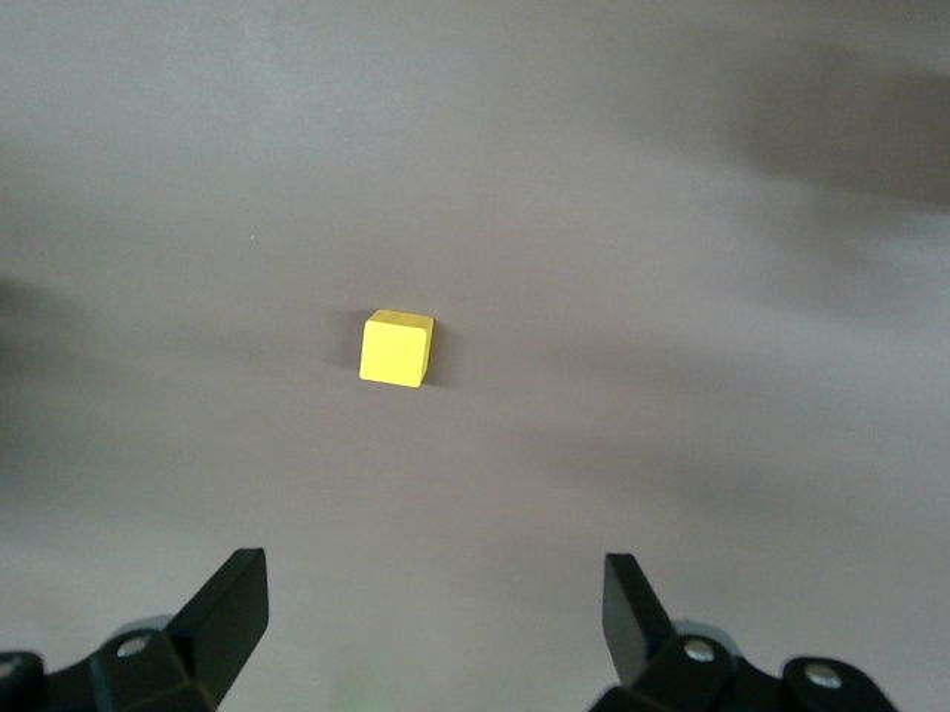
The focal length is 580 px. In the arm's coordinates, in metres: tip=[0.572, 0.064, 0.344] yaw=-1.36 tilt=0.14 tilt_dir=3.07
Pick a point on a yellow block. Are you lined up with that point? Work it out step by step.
Yellow block: pixel (397, 347)
Where the gripper would land: (477, 329)
Offset right in the image ≈ -0.062 m
Offset up in the image ≈ -0.005 m
Image right, in the arm's axes = (cos(yaw), sin(yaw)) = (cos(-1.36), sin(-1.36)) = (0.209, -0.978)
Image up, in the arm's axes = (-sin(yaw), cos(yaw)) = (0.978, 0.209)
Move = offset right × image right + offset up × image up = -0.062 × (0.209, -0.978) + (-0.005) × (0.978, 0.209) = (-0.018, 0.060) m
Target = tip + move = (0.572, 0.064) + (-0.018, 0.060) = (0.554, 0.124) m
Distance to move = √((-0.018)² + 0.060²) = 0.063 m
Lined up (within 0.02 m)? 0.063 ≥ 0.02, so no
